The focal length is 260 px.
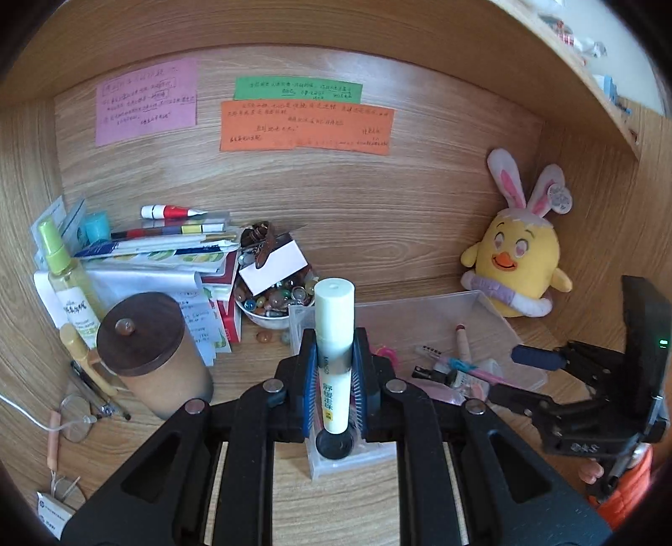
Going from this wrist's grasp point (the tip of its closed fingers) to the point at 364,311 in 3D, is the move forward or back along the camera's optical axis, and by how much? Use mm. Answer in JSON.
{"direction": "forward", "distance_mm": 150}

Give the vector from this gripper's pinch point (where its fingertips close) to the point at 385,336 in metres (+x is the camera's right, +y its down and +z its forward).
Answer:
(0.065, 0.049, 0.195)

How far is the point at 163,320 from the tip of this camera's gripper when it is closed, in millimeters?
149

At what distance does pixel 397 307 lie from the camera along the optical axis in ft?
0.950

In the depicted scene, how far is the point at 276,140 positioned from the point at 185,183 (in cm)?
12.3

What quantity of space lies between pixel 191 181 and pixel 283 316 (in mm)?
201

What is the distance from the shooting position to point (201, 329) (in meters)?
0.257

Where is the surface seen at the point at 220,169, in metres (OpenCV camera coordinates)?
(-0.138, -0.122, 0.270)

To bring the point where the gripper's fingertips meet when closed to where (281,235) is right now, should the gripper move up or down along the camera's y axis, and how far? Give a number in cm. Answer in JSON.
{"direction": "up", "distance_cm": 7.6}

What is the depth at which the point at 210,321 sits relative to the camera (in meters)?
0.255

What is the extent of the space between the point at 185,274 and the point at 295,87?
0.227 metres

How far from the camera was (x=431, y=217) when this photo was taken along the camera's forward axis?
1.267ft

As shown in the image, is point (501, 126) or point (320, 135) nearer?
point (320, 135)

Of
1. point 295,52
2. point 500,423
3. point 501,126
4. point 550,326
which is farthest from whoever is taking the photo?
point 550,326

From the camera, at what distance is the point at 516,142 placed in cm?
32.7

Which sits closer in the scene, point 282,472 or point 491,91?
point 282,472

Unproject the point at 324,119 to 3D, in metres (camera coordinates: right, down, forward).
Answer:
(-0.013, -0.179, 0.266)

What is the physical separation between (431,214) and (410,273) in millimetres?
112

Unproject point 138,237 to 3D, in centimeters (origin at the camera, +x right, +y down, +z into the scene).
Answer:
(-21.4, -3.7, 21.9)

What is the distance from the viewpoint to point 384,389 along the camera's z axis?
0.077 meters

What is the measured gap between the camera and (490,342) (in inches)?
11.54

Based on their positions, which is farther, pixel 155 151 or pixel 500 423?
pixel 155 151

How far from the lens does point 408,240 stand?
1.319 ft

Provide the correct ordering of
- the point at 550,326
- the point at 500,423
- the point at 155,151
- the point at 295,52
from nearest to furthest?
the point at 500,423 < the point at 295,52 < the point at 155,151 < the point at 550,326

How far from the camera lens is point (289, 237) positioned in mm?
283

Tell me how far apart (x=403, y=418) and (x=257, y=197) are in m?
0.300
